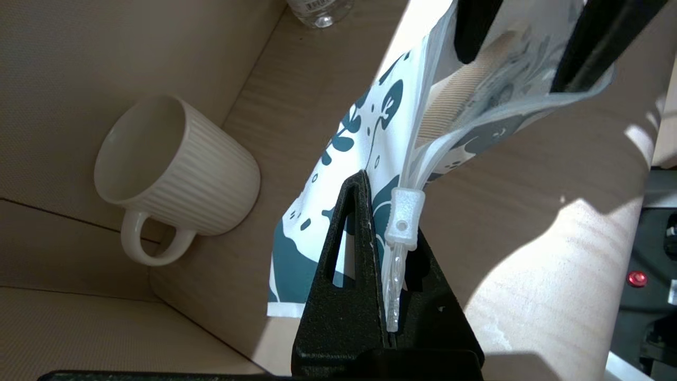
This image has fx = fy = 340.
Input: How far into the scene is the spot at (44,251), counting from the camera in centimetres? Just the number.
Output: 25.1
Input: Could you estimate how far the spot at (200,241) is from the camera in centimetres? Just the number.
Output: 31.8
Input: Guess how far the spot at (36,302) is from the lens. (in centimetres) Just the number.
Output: 20.5
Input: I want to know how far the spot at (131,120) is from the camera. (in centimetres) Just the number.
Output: 27.2
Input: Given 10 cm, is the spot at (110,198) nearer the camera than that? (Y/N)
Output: N.
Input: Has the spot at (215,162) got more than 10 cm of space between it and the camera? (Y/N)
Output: Y.
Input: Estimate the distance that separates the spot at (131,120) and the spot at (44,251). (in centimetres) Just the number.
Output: 11.6
